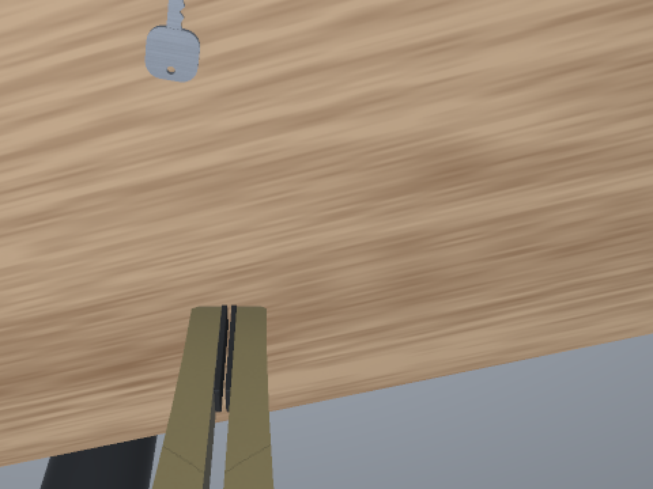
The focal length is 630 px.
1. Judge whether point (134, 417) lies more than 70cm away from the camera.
no
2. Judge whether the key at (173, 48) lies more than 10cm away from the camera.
yes
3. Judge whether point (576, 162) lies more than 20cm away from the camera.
yes
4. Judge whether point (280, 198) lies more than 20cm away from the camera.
yes
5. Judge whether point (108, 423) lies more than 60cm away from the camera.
no
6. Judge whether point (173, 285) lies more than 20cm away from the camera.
yes
